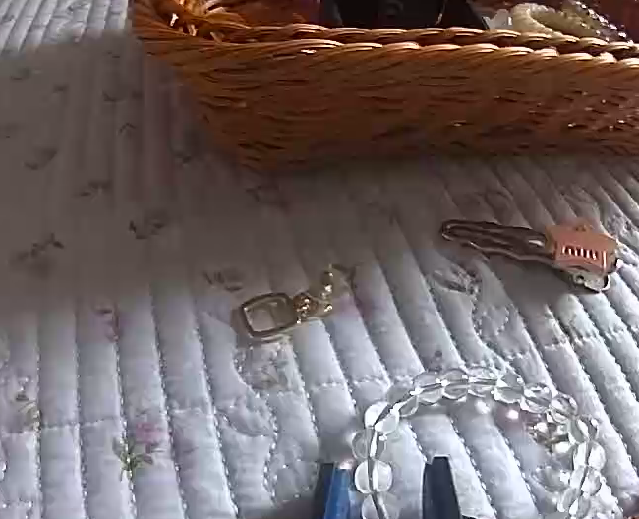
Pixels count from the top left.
**Question:** The point at [571, 482] to the point at [106, 490], how far in millimeters? Roughly is fine. Leave out the unit.
**Answer:** 108

**Question:** From the camera, how far is the point at [106, 490] in millimeters? Roughly is fine. Leave out the unit.
**Answer:** 121

**Question:** How far does the camera sit from the point at [57, 90] in millimeters? Roughly is fine. Leave out the unit.
**Answer:** 240

**Question:** Which sits closer to the camera, the point at [571, 482] or the point at [295, 141], in this frame?
**Answer:** point at [571, 482]

**Question:** The point at [405, 144] or the point at [548, 506], farther from camera?
**Answer:** point at [405, 144]

